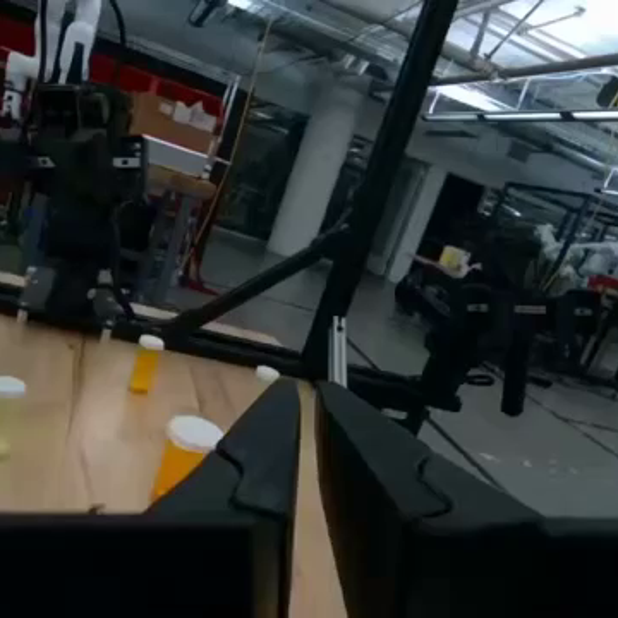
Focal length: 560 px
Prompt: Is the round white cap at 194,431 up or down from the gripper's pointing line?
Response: Down.

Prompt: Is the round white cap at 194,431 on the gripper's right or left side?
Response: Left.

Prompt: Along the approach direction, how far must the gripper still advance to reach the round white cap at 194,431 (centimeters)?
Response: 27.8 cm.

